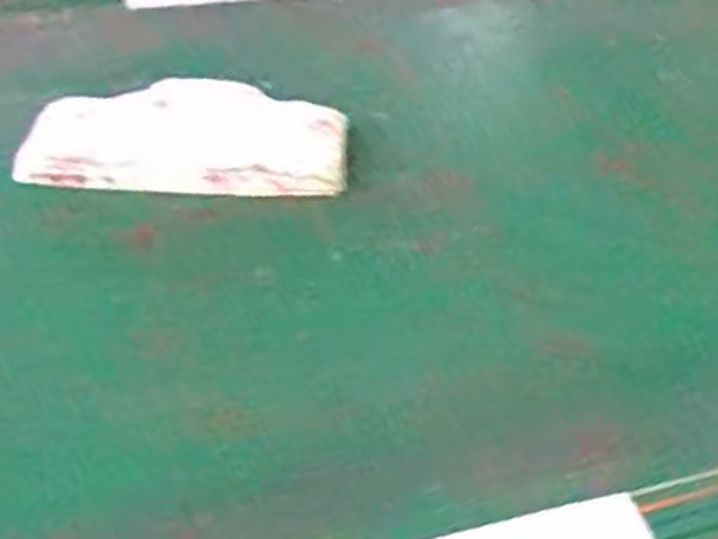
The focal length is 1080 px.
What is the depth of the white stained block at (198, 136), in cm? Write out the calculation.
Edge pixels: (28, 130), (347, 143)
Real size ≈ 35.9 cm
Size in pixels = √((347 - 28)² + (143 - 130)²) = 319 px
Distance from the camera = focal length × real size / size in pixels = 1080 × 35.9 / 319 = 121.5 cm
